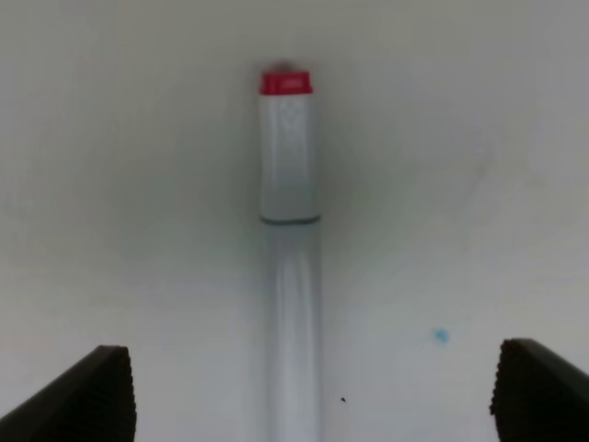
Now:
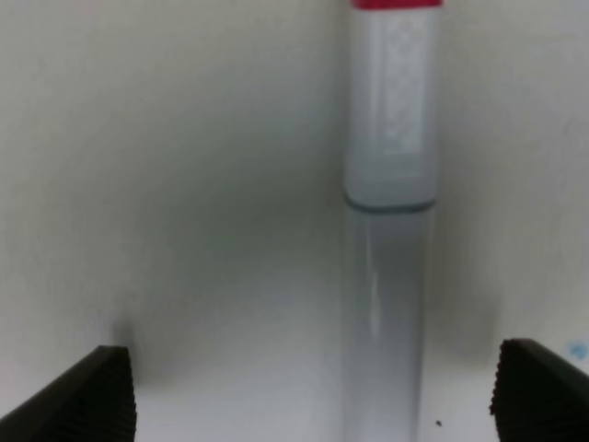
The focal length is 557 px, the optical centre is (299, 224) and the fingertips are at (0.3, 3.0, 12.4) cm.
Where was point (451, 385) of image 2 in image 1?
[349, 363]
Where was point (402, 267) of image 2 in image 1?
[301, 264]
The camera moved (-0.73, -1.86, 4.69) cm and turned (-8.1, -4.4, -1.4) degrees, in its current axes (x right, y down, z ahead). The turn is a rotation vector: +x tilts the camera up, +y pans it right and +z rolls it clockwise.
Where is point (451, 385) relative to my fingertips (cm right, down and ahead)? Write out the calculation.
Same point in image 1: (349, 363)
Lens distortion: small
Corrected for the turn = (349, 363) rotated by (8.1, 4.4, 1.4) degrees = (388, 284)
Shift in y = 284 − 385 = -101 px
Pixels from centre = 284 − 224 = 60 px
Depth = (focal length × move down − pixels from centre × move ahead) / shift = (557 × (-1.86) − 60 × 4.69) / (-101) = (-1036.02 − 281.4) / (-101) = -1317.42 / (-101) = 13.0 cm
Right of the camera = (x − centre x) × depth / focal length = (451 − 299) × 13.0 / 557 = 3.5 cm
Down from the camera = (y − centre y) × depth / focal length = (385 − 224) × 13.0 / 557 = 3.8 cm
From the fingertips = (right, down, depth) − fingertips = (3.5, 3.8, 13.0) − (0.3, 3.0, 12.4) = (3.2, 0.8, 0.6) cm
Between the fingers? maybe
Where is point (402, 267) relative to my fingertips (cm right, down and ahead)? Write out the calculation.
Same point in image 1: (301, 264)
Lens distortion: small
Corrected for the turn = (301, 264) rotated by (8.1, 4.4, 1.4) degrees = (344, 186)
Shift in y = 186 − 267 = -81 px
Pixels from centre = 186 − 224 = -38 px
Depth = (focal length × move down − pixels from centre × move ahead) / shift = (557 × (-1.86) − (-38) × 4.69) / (-81) = (-1036.02 − (-178.22)) / (-81) = -857.8 / (-81) = 10.6 cm
Right of the camera = (x − centre x) × depth / focal length = (402 − 299) × 10.6 / 557 = 2.0 cm
Down from the camera = (y − centre y) × depth / focal length = (267 − 224) × 10.6 / 557 = 0.8 cm
From the fingertips = (right, down, depth) − fingertips = (2.0, 0.8, 10.6) − (0.3, 3.0, 12.4) = (1.7, -2.2, -1.8) cm
Between the fingers? no
